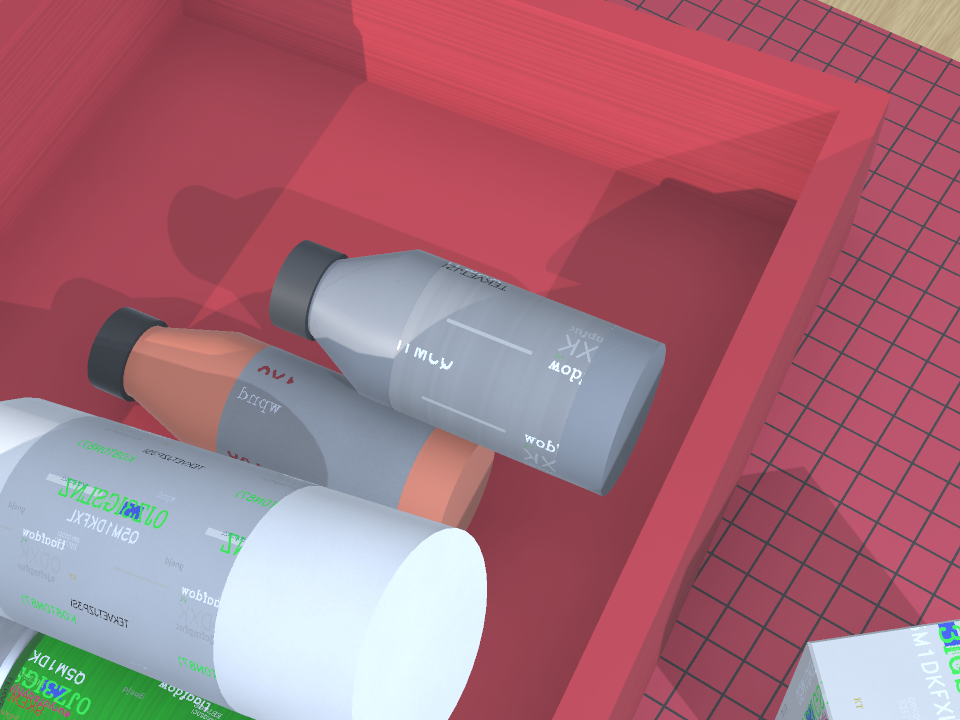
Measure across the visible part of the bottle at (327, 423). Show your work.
True size ≈ 14.0 cm
Edge pixels: (91, 349), (489, 474)
Size in the image = √((489 − 91)² + (474 − 349)²) = 417 px
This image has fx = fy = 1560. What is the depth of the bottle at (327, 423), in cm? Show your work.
Depth = focal length × true size ÷ size in the image = 1560 × 14.0 ÷ 417 = 52.4 cm
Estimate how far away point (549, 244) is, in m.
0.584
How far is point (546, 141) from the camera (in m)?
0.608
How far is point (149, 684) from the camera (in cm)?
42.8
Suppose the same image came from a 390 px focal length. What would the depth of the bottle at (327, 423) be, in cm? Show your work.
Depth = focal length × true size ÷ size in the image = 390 × 14.0 ÷ 417 = 13.1 cm
